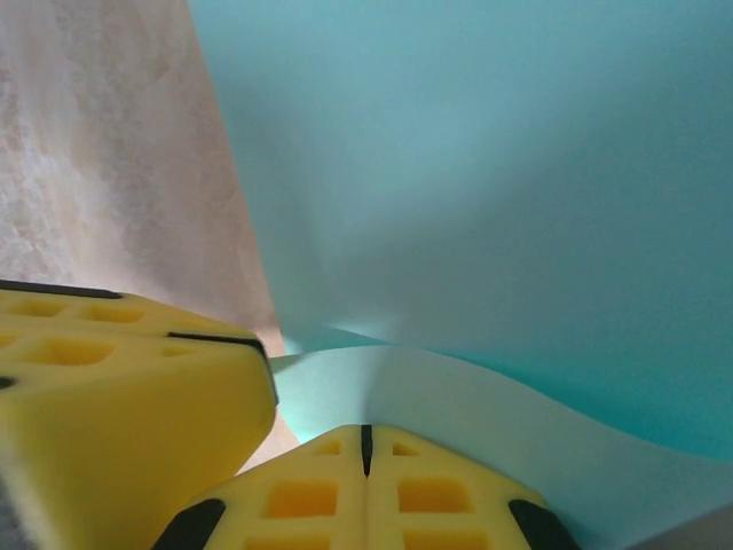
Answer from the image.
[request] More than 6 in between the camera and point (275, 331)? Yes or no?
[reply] no
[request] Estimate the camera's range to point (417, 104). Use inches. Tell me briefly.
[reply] 2.6 in or so.
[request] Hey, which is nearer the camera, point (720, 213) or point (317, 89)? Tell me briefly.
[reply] It's point (720, 213).
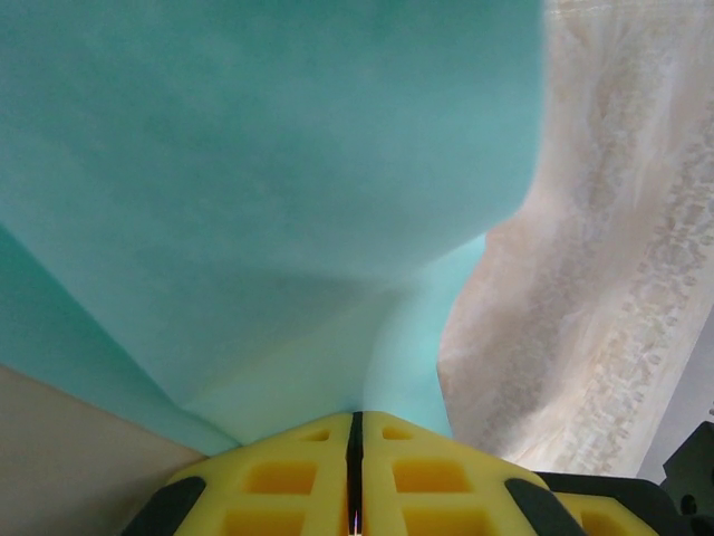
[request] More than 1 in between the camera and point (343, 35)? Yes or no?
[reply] yes
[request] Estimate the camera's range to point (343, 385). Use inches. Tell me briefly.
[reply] 3.5 in or so.
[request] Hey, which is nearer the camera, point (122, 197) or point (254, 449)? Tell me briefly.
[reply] It's point (122, 197).
